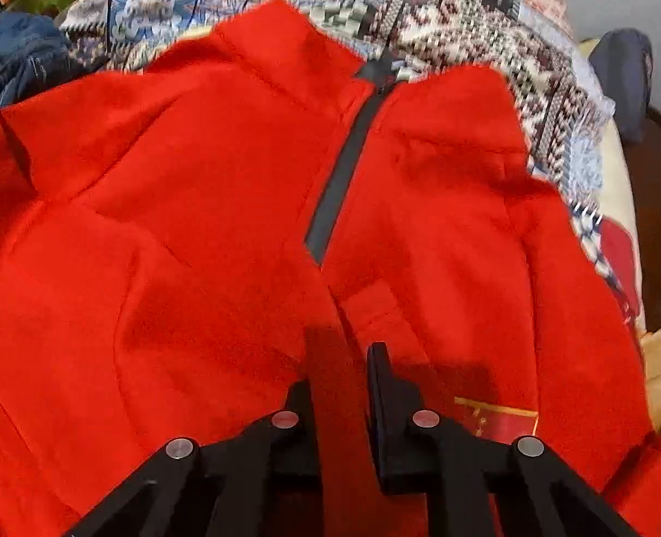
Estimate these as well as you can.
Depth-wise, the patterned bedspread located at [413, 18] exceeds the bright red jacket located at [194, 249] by 9.4 cm.
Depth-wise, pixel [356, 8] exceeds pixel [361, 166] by 9.0 cm.
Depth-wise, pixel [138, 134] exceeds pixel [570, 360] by 2.6 cm.
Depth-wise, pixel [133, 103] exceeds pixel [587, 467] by 5.6 cm.
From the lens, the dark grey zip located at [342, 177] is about 16.0 cm away.
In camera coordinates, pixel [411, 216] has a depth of 16.2 cm.
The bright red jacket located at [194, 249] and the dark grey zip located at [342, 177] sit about 8.0 cm from each other.
